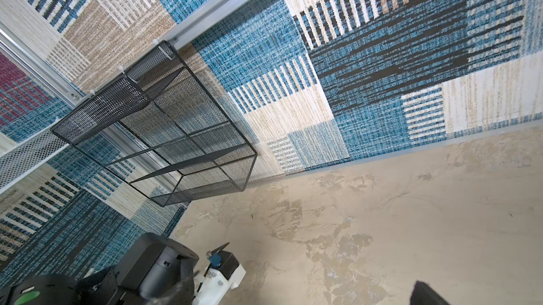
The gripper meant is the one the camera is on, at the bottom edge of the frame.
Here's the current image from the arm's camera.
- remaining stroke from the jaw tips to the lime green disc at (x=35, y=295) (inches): 2.7
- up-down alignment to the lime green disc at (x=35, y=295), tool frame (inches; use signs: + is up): -3.6
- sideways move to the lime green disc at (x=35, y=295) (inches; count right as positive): -9.0
